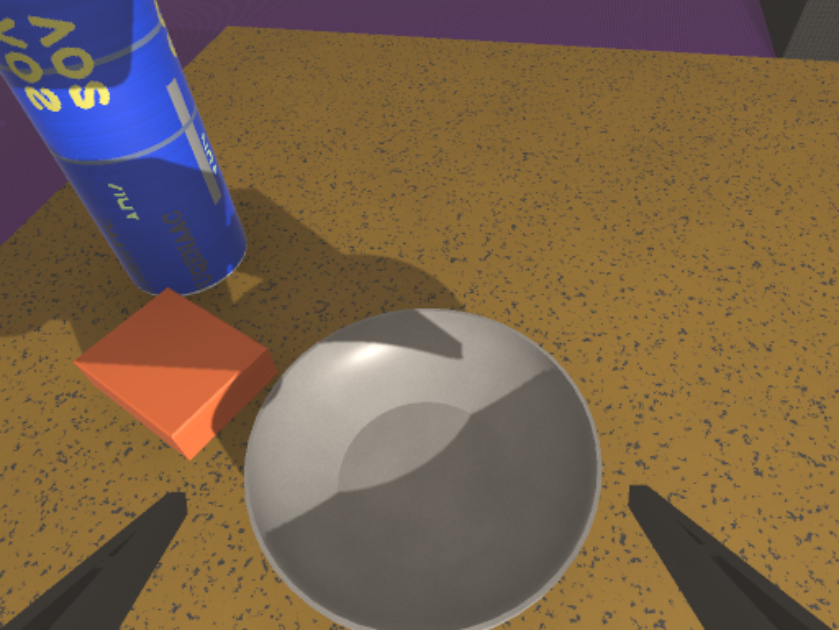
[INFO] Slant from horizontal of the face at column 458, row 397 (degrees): 26
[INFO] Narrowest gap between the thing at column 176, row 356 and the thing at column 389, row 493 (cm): 2
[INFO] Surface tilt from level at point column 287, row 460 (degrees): 43
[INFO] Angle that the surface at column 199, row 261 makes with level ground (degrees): 90
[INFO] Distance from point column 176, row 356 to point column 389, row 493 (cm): 9
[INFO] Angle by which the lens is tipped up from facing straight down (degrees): 40
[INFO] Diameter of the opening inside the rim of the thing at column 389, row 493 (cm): 10
